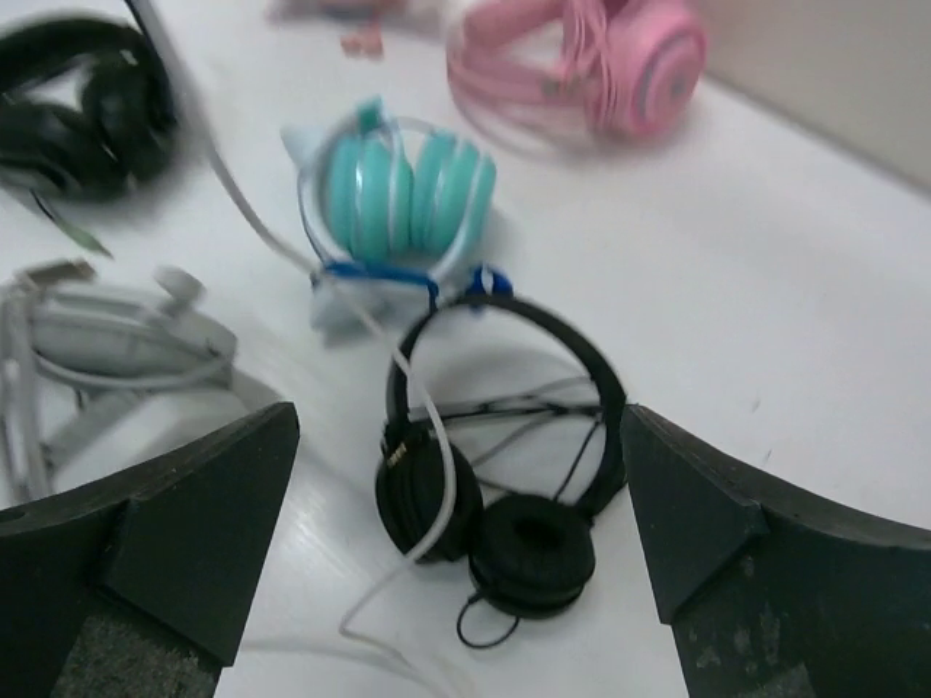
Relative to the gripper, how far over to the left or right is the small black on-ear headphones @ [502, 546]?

0.7 inches right, more or less.

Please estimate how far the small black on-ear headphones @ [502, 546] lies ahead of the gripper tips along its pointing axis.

1.2 inches along the approach axis.

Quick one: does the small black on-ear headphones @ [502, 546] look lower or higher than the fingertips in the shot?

The small black on-ear headphones @ [502, 546] is lower in the shot.

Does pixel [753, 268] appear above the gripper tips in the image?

Yes.

